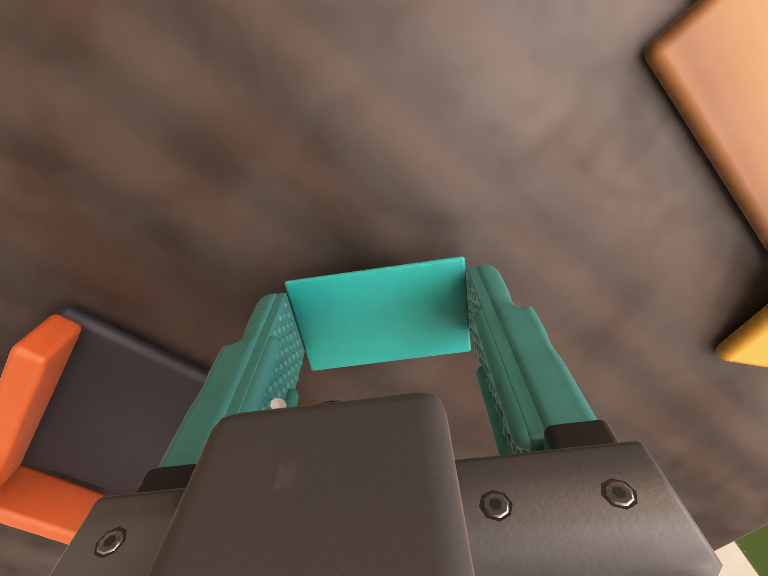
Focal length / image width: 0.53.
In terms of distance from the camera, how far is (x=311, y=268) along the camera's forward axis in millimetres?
179

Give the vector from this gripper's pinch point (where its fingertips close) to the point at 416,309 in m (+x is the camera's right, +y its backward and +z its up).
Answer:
(0.013, 0.001, 0.001)

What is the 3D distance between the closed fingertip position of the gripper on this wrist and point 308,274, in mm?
41

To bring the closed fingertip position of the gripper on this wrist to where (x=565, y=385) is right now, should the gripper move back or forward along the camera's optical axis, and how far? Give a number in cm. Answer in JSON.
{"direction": "back", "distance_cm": 6.5}

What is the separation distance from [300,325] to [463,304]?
0.06m

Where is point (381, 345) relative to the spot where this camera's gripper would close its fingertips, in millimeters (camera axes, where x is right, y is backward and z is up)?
(0, -7, -14)

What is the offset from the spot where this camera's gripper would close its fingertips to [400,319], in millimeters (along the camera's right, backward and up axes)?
(7, -1, -3)

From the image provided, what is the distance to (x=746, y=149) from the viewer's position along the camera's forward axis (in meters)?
0.15

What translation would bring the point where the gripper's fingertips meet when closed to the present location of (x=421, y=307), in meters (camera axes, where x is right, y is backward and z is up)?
(0.015, 0.002, 0.002)

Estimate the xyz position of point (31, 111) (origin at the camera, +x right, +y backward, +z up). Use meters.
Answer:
(-0.124, -0.148, 0.062)

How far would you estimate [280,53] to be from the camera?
0.14 meters

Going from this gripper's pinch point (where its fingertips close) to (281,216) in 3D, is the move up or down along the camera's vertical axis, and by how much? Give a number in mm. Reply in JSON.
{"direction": "up", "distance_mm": 37}

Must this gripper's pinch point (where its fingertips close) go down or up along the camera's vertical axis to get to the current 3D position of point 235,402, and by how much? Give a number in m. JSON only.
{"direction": "down", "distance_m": 0.020}

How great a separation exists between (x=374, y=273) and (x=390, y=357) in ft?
0.13

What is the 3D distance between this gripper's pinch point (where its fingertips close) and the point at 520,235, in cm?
6.6

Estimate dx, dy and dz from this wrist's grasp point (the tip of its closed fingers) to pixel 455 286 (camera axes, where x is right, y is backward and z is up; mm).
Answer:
(27, 6, 9)

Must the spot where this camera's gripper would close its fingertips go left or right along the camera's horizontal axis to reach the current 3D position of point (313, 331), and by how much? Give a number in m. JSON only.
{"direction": "left", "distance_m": 0.026}

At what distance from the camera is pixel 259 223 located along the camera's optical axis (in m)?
0.17

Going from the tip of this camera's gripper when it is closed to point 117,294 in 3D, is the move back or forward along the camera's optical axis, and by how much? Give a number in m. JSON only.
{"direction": "forward", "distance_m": 0.027}
